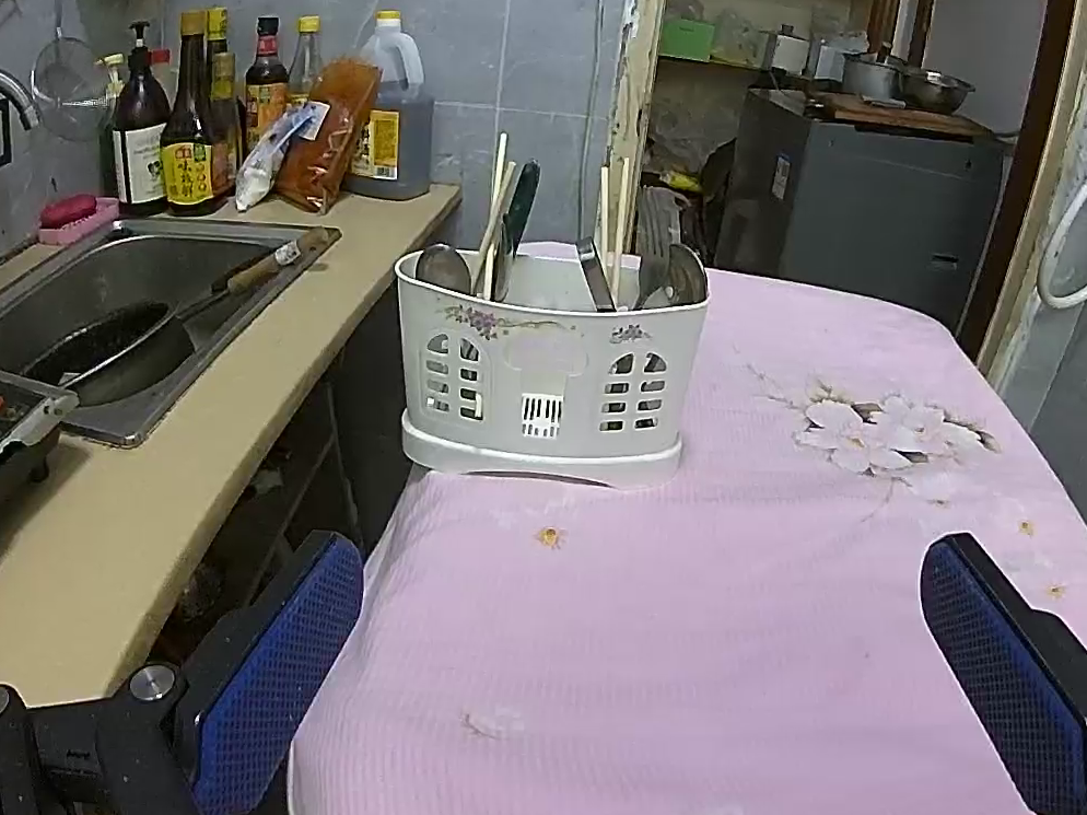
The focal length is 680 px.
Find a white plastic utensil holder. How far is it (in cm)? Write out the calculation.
Pixel: (534, 382)
Edges: (403, 349), (691, 374)
Apparent size = √((691 − 403)² + (374 − 349)²) = 289 px
True size ≈ 17.5 cm
Distance from the camera = focal length × true size ÷ apparent size = 680 × 17.5 ÷ 289 = 41.2 cm
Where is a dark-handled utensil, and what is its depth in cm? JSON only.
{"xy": [133, 348], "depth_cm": 44.9}
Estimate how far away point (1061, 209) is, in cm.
95.4
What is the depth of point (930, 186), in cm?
132.6
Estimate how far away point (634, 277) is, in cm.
42.8
